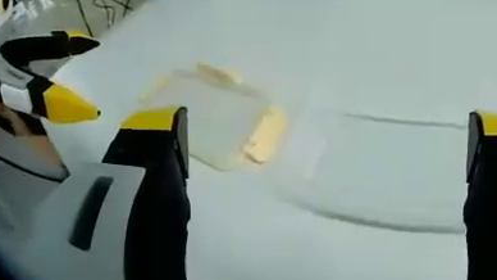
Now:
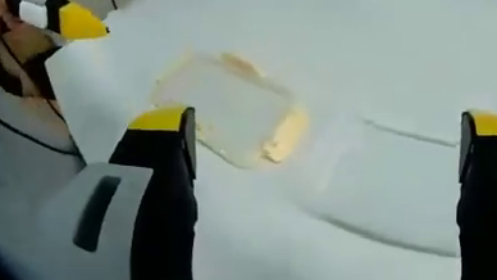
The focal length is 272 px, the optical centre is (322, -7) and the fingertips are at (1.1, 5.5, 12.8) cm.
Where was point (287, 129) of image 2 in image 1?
[265, 129]
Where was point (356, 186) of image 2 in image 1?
[341, 176]
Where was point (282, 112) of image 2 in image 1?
[259, 114]
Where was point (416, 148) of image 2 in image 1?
[399, 132]
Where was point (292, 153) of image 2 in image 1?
[273, 151]
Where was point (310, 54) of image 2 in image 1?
[283, 58]
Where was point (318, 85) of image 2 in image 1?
[292, 85]
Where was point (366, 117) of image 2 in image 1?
[343, 109]
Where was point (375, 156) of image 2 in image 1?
[357, 144]
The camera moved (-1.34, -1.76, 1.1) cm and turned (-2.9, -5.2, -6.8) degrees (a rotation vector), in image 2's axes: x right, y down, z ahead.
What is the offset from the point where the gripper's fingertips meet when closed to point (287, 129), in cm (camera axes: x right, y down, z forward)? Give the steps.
Same point in image 1: (265, 129)
Lens distortion: large, but it mostly cancels out here
With the camera's turn undone = (265, 129) rotated by (2.9, 5.2, 6.8) degrees = (277, 104)
Shift in y = 104 - 129 = -25 px
Pixels from centre = 104 - (-7) = 111 px
Depth = (focal length × move down - pixels from centre × move ahead) / shift = (272 × (-1.76) - 111 × 1.1) / (-25) = (-478.72 - 122.1) / (-25) = -600.82 / (-25) = 24.0 cm
Right of the camera ≈ -3.4 cm
Down from the camera ≈ 13.2 cm
From the fingertips = (right, down, depth) - fingertips = (-3.4, 13.2, 24.0) - (1.1, 5.5, 12.8) = (-4.5, 7.7, 11.2) cm
Between the fingers? no
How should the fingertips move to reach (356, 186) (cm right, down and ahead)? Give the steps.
Same point in image 1: (341, 176)
Lens distortion: too large to triangulate
Depth ≈ 18.7 cm
Right of the camera ≈ 2.9 cm
Down from the camera ≈ 16.4 cm
From the fingertips = (right, down, depth) - fingertips = (2.9, 16.4, 18.7) - (1.1, 5.5, 12.8) = (1.8, 10.9, 5.9) cm
Between the fingers? no
